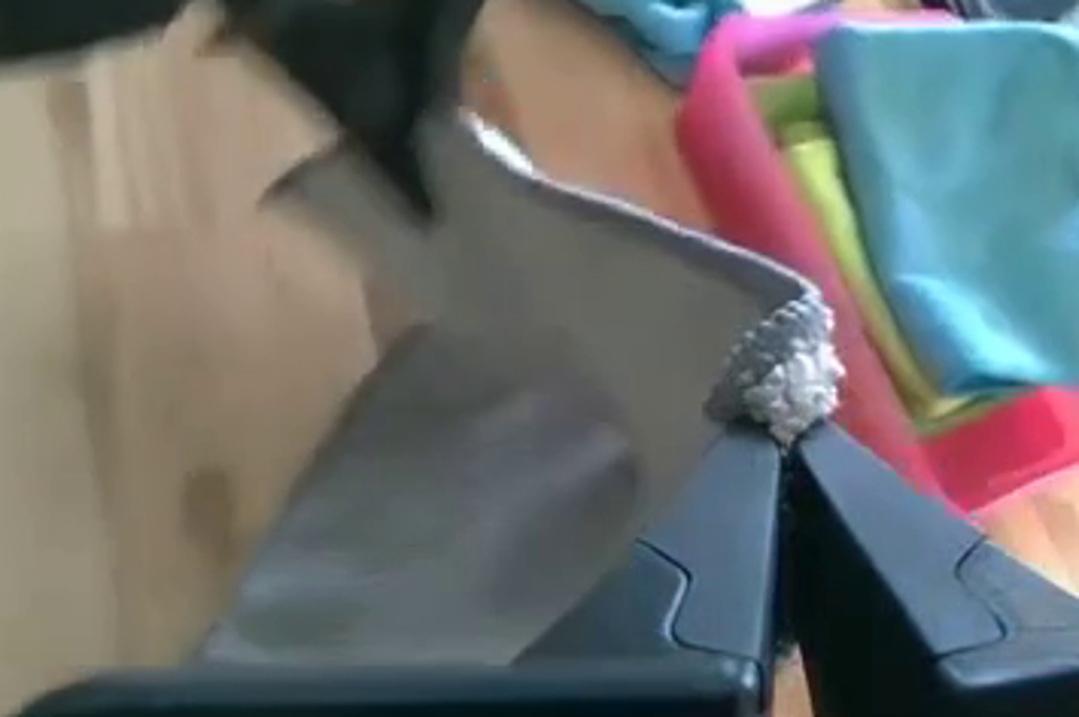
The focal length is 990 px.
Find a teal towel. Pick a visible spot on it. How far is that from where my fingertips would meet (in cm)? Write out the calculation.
Where the fingertips would meet: pixel (780, 460), depth ≈ 10.9 cm
Teal towel: pixel (1004, 259), depth ≈ 47.4 cm
Ahead = object depth - fingertip depth = 47.4 - 10.9 = 36.5 cm
Right of the fingertips ≈ 14.3 cm
Down from the fingertips ≈ -3.4 cm
Distance = √(ahead² + right² + down²) = √(36.5² + 14.3² + (-3.4)²) = 39.3 cm
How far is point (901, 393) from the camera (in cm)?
44.7
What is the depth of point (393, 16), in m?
0.254
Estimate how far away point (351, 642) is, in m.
0.327
